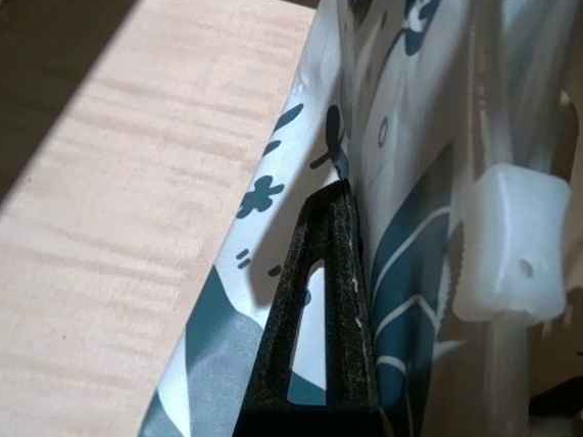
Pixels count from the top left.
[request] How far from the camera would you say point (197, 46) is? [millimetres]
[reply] 295 mm
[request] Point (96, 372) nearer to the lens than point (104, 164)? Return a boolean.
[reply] true
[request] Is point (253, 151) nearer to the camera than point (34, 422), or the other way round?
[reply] point (34, 422)
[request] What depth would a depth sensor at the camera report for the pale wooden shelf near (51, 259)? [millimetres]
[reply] 243 mm
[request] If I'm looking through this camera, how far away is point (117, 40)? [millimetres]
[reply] 296 mm
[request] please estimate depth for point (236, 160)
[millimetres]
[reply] 267 mm
